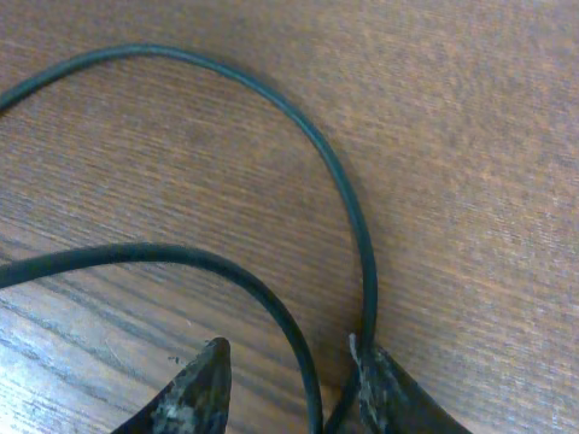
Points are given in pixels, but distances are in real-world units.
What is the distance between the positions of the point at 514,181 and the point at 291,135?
0.236 ft

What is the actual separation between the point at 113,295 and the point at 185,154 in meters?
0.052

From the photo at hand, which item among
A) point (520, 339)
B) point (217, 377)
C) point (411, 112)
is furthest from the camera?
point (411, 112)

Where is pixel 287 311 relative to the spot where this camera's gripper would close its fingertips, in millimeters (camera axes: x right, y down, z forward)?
(-2, -6, 22)

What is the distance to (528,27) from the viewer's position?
131 mm

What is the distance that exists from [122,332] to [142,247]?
27mm

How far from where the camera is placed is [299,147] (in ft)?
0.429

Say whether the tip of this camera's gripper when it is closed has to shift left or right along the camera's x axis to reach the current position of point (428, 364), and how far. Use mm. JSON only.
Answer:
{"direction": "right", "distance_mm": 37}

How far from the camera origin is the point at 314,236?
0.123 meters

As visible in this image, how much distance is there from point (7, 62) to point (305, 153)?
12.7 cm

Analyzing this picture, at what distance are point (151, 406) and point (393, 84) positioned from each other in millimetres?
117

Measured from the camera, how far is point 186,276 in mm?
125

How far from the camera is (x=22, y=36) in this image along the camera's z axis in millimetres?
158

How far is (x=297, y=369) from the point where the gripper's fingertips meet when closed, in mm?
21

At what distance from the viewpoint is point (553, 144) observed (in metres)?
0.120

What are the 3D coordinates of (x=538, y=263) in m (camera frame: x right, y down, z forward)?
(0.073, 0.014, 0.112)

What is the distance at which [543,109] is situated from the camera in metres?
0.123

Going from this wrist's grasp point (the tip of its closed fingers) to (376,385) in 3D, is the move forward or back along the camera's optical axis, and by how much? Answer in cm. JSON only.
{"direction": "back", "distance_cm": 2.1}

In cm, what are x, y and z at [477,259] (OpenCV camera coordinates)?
(5.6, 1.3, 11.4)

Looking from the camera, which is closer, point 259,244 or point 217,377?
point 217,377

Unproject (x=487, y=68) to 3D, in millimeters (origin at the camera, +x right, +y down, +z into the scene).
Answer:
(67, -50, 129)

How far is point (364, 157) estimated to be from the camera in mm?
127

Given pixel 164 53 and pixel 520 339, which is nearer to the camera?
pixel 520 339

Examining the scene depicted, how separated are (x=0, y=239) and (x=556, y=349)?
0.588 ft

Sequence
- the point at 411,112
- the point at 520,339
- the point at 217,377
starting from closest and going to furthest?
the point at 217,377
the point at 520,339
the point at 411,112

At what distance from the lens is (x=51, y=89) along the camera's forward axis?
0.150m

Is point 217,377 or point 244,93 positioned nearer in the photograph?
point 217,377
